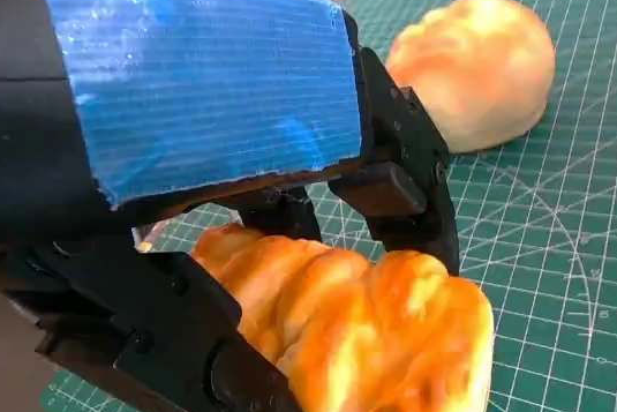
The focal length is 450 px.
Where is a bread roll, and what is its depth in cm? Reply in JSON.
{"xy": [476, 59], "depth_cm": 18.0}
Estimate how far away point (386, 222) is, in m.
0.137
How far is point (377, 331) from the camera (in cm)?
11.7
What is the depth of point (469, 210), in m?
0.191
